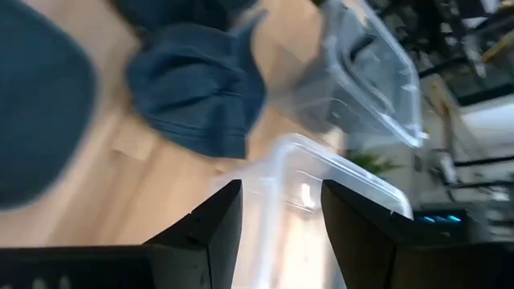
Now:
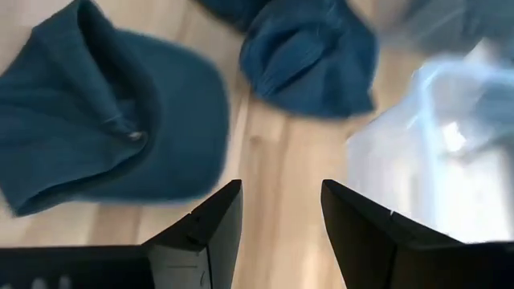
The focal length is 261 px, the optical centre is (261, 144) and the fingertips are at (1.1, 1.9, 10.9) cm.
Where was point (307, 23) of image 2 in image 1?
[208, 59]
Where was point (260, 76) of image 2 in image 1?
[144, 91]
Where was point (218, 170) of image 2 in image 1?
[55, 177]
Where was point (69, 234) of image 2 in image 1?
out of view
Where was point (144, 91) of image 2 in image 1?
out of view
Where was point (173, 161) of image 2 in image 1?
out of view
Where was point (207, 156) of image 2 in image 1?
[49, 160]
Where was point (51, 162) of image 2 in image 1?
out of view
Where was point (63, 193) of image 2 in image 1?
out of view
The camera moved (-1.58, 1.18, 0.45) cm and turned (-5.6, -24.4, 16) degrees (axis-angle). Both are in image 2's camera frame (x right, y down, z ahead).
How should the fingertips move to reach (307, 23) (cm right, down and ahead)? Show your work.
In image 1: (208, 59)
Lens distortion: small, but the parallax is too slight for a reliable depth
Depth by eye ≈ 29.9 cm
Right of the camera = (x - centre x) · depth / focal length = (307 - 261) · 29.9 / 261 = 5.3 cm
Down from the camera = (y - centre y) · depth / focal length = (23 - 144) · 29.9 / 261 = -13.9 cm
Offset = (right, down, depth) - fingertips = (5.3, -13.9, 29.9) - (1.1, 1.9, 10.9) = (4.2, -15.8, 19.0) cm
Would the fingertips close on that exact spot? no
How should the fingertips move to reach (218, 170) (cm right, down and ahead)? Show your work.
In image 1: (55, 177)
Lens distortion: small, but the parallax is too slight for a reliable depth
Depth by eye ≈ 27.6 cm
Right of the camera = (x - centre x) · depth / focal length = (218 - 261) · 27.6 / 261 = -4.5 cm
Down from the camera = (y - centre y) · depth / focal length = (170 - 144) · 27.6 / 261 = 2.7 cm
Offset = (right, down, depth) - fingertips = (-4.5, 2.7, 27.6) - (1.1, 1.9, 10.9) = (-5.6, 0.8, 16.7) cm
Would the fingertips close on that exact spot? no
